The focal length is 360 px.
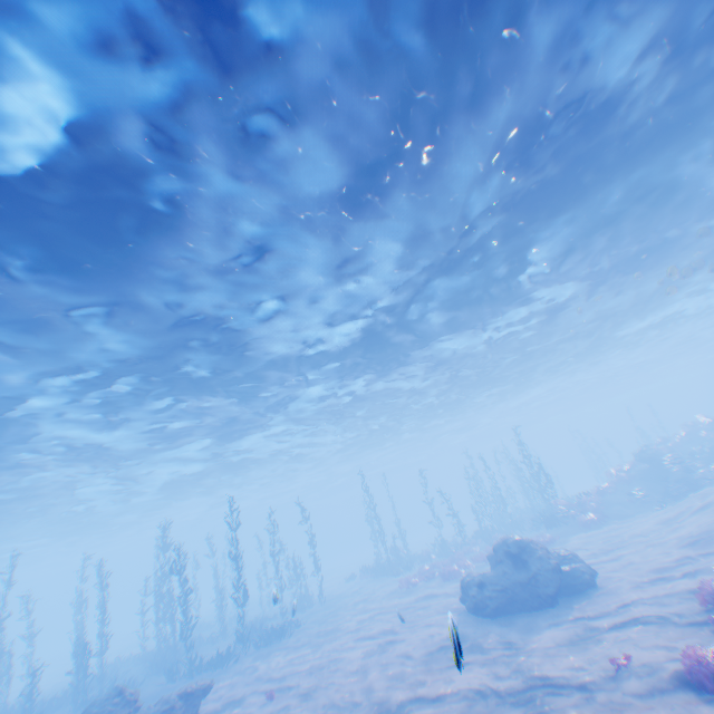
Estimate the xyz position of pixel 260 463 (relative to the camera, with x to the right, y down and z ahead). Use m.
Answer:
(-10.14, 11.19, 37.50)

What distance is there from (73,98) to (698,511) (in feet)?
84.5

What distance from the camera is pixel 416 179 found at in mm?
10492

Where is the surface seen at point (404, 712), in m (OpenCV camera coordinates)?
(1.17, 8.75, 8.79)

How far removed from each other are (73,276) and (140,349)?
447 centimetres

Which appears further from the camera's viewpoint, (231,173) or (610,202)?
(610,202)

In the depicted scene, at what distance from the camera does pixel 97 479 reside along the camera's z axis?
1065 inches

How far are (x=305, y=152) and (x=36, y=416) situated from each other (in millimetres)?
17380

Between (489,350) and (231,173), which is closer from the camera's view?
(231,173)

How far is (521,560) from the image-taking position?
14.0 meters

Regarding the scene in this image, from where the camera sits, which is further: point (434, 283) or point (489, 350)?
point (489, 350)

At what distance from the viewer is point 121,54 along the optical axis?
6.30m

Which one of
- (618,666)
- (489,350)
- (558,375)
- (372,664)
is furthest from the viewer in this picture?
(558,375)

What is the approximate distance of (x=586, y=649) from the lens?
9.04m

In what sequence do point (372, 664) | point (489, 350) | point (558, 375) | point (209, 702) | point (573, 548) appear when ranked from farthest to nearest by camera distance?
point (558, 375) → point (489, 350) → point (573, 548) → point (209, 702) → point (372, 664)

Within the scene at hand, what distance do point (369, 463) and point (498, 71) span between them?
57.0 meters

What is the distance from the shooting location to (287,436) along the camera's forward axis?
31.2 meters

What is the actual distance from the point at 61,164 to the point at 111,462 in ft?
75.8

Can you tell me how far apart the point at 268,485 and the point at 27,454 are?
3467cm

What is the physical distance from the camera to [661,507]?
2188 cm

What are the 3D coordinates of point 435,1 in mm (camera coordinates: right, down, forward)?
(1517, -6854, 6887)

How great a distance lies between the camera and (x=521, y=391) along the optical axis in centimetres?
4166

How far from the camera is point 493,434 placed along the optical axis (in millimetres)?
72062
